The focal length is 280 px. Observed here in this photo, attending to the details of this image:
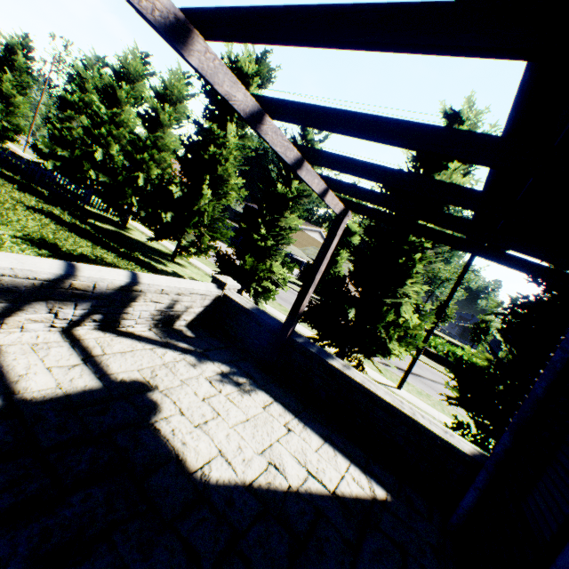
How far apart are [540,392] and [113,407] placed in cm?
435

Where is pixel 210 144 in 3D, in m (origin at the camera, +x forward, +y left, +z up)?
(14.32, 3.74, 7.05)

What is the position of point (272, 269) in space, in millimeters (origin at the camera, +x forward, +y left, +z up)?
(13141, 554, 678)

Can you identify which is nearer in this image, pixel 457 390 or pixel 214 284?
pixel 214 284

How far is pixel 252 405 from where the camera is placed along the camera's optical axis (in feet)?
12.5

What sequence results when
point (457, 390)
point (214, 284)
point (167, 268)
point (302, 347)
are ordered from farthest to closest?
point (167, 268) → point (457, 390) → point (214, 284) → point (302, 347)

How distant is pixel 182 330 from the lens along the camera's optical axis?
5016 mm

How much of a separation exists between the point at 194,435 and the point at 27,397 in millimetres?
1477

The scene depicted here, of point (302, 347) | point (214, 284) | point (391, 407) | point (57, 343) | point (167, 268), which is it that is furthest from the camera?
point (167, 268)

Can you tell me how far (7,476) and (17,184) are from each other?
1599 cm

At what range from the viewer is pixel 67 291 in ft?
11.0

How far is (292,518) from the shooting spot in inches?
98.2

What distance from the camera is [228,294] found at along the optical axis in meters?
5.55

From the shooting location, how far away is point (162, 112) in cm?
1695

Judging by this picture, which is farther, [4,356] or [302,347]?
[302,347]

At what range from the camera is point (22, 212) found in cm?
937

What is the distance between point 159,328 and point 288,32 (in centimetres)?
437

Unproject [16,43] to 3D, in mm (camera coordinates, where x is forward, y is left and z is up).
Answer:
(30062, 28325, 25506)

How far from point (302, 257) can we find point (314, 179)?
38157 millimetres

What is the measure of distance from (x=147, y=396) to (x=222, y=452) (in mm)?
1017

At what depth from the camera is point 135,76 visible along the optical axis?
19688 millimetres

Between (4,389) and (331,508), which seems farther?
(331,508)

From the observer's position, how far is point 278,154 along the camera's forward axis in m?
2.72
